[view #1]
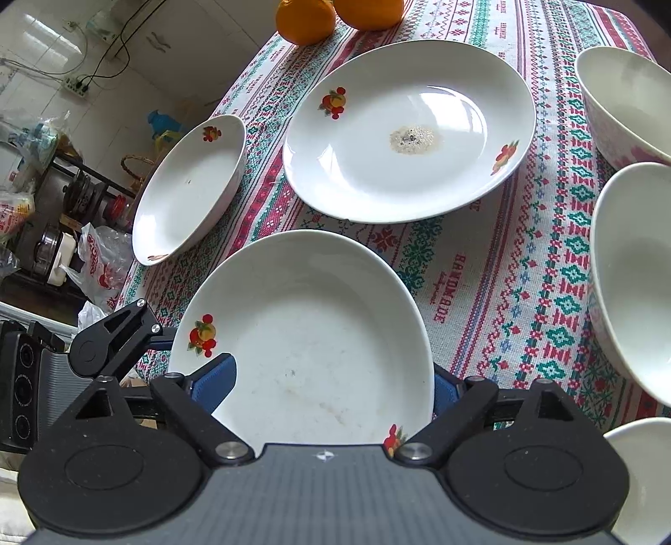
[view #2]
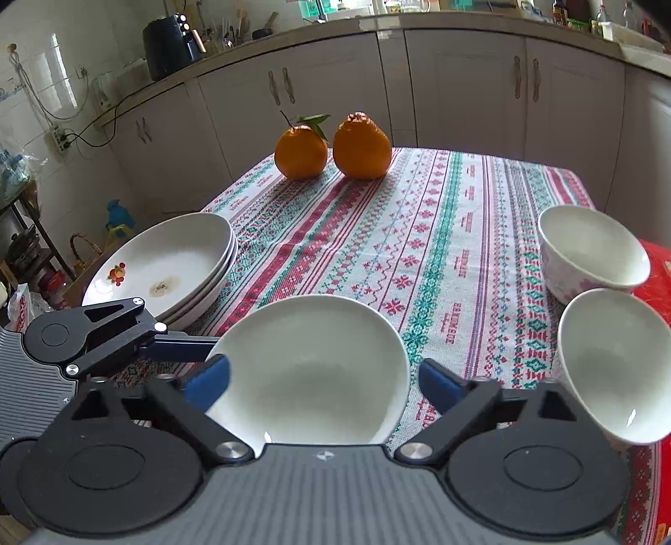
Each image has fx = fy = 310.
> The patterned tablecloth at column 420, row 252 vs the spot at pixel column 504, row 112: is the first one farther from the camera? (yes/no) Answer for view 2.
No.
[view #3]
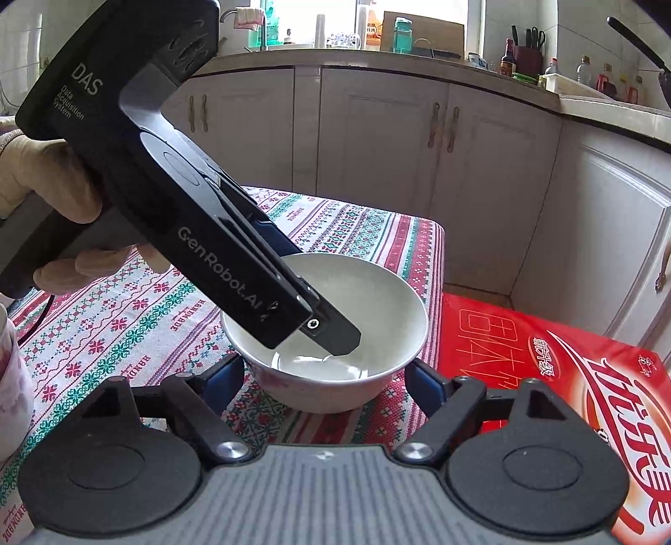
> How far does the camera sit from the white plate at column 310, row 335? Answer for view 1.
Roughly 170 millimetres.
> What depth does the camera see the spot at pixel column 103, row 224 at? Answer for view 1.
Roughly 1301 millimetres.
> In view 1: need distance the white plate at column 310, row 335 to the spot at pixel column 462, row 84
Roughly 213 millimetres.
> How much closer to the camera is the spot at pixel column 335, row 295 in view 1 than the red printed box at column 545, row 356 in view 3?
56 millimetres.
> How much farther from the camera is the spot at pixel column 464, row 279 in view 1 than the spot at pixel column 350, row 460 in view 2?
106 millimetres.
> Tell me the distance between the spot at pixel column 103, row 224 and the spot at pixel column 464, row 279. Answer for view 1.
Roughly 1703 millimetres.
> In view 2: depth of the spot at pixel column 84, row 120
Roughly 1193 millimetres.
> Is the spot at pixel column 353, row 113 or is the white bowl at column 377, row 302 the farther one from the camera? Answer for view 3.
The spot at pixel column 353, row 113.
